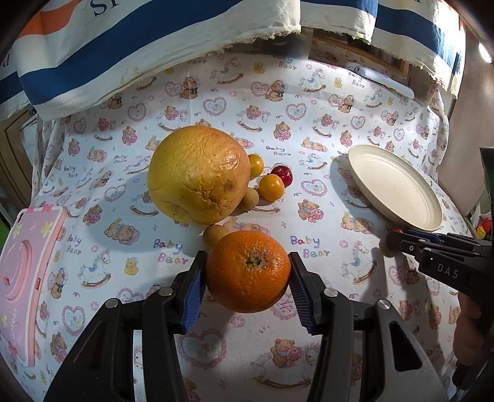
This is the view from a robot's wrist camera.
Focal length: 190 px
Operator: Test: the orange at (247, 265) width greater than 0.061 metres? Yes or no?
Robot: No
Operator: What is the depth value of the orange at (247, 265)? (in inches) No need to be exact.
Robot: 4 inches
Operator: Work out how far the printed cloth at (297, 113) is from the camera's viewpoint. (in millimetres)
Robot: 279 millimetres
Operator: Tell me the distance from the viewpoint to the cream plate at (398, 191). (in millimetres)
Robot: 230 millimetres
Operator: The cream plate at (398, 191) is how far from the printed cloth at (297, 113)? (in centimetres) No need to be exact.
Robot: 21 centimetres
